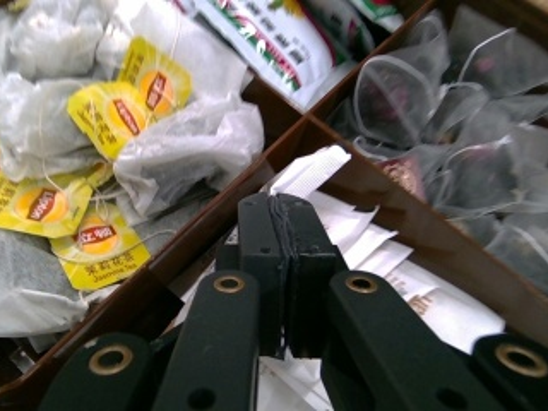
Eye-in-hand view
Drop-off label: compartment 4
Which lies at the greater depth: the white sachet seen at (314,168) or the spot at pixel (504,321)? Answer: spot at pixel (504,321)
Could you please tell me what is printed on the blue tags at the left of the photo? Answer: The tags are yellow, not blue; they read Lipton.
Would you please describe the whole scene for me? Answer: A dark gripper points down into a brown box divided into compartments. The compartments hold tea bags with yellow tags, translucent mesh bags, white paper packets and some colourful printed packets.
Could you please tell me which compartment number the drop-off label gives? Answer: The drop-off label gives compartment 4.
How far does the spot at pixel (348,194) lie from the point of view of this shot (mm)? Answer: 148
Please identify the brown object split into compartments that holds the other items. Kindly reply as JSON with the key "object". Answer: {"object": "divided tray"}
